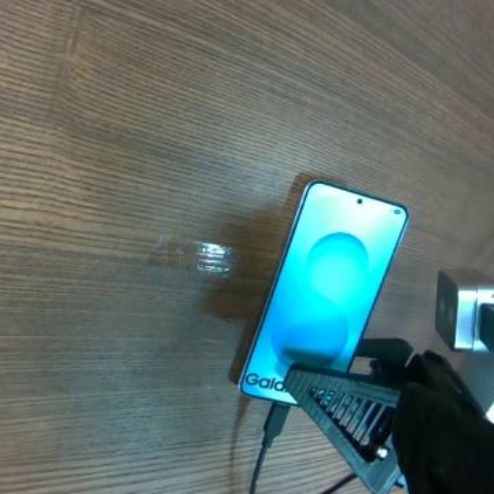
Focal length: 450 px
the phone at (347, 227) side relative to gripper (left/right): right
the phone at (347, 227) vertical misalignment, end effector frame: 3.8 centimetres down
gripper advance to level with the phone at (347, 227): 18.4 centimetres
